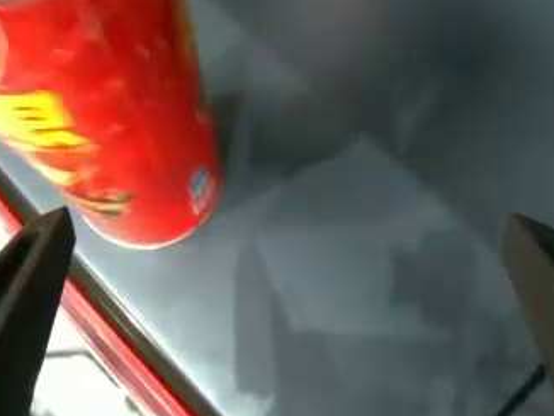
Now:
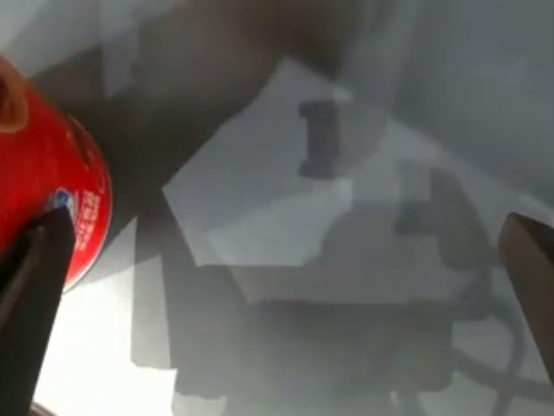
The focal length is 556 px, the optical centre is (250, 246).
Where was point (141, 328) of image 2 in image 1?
[187, 262]
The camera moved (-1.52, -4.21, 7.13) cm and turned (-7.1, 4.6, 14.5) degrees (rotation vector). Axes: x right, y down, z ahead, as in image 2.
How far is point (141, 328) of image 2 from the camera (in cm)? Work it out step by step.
Match in image 1: (187, 262)
Lens distortion: small
Without the rotation = (187, 262) rotated by (7.1, -4.6, -14.5) degrees = (139, 215)
Shift in y = 215 - 328 = -113 px
Pixels from centre = 215 - 246 = -31 px
Depth = (focal length × move down - pixels from centre × move ahead) / shift = (556 × (-4.21) - (-31) × 7.13) / (-113) = (-2340.76 - (-221.03)) / (-113) = -2119.73 / (-113) = 18.8 cm
